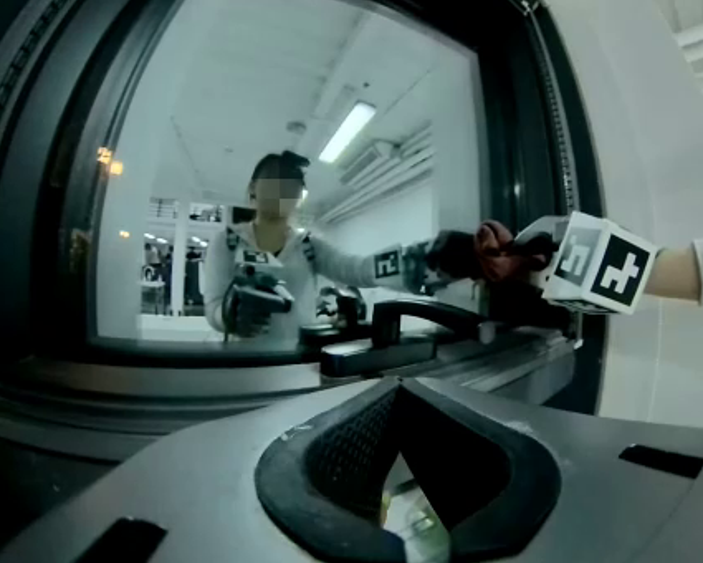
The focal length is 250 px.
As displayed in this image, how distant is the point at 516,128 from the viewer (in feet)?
1.245

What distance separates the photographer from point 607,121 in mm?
257

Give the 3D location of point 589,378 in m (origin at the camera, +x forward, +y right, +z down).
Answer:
(0.306, 0.401, 0.183)

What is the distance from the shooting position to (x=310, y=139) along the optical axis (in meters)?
2.608

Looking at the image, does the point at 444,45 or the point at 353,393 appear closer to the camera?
the point at 353,393

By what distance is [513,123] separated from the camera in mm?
385

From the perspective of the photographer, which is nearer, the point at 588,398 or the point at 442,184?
the point at 588,398

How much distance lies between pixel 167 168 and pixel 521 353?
16.650ft

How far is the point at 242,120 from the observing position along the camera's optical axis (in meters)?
2.427

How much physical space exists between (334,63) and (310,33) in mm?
318

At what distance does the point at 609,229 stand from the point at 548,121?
1.190 feet

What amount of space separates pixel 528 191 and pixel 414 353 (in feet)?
1.260

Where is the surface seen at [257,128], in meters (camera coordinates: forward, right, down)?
(2.595, -1.163, -1.758)

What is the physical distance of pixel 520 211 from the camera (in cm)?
39.6

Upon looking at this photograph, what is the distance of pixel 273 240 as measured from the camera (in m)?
0.777

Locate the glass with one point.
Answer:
(290, 83)

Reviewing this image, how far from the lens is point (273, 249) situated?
2.543 ft
